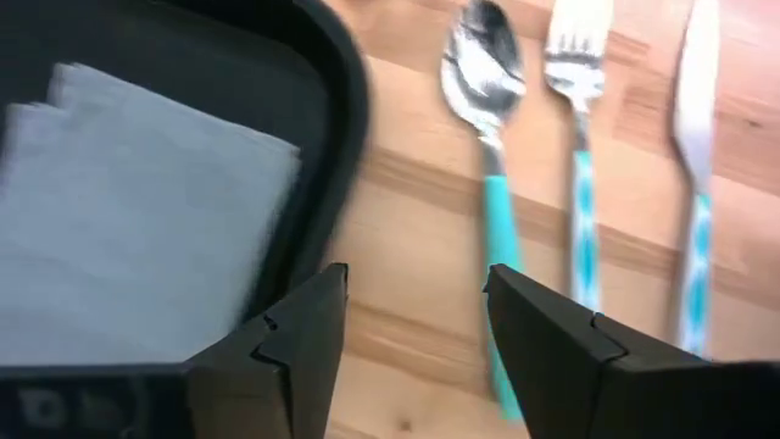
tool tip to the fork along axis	136 mm
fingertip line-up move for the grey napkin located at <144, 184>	129 mm to the left, then 4 mm up
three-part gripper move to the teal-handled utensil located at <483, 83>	35 mm to the right, then 50 mm up, then 106 mm forward
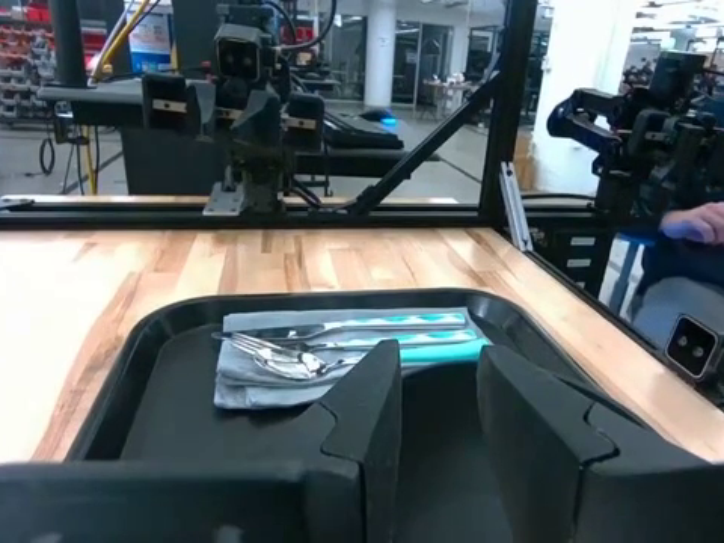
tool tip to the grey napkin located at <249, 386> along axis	212 mm
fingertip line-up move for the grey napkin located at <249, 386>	119 mm to the left, then 144 mm down
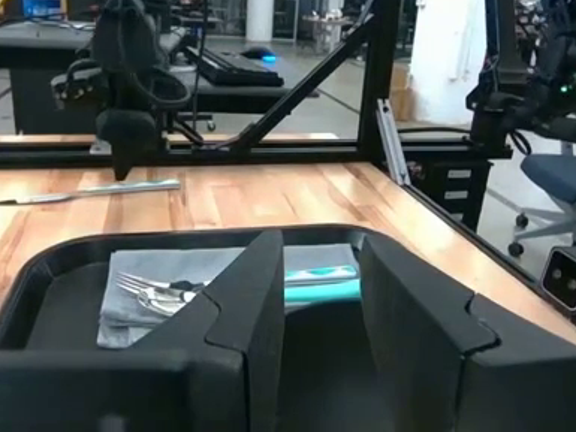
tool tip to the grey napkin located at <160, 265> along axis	286 mm
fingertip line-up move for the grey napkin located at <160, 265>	119 mm to the left, then 178 mm down
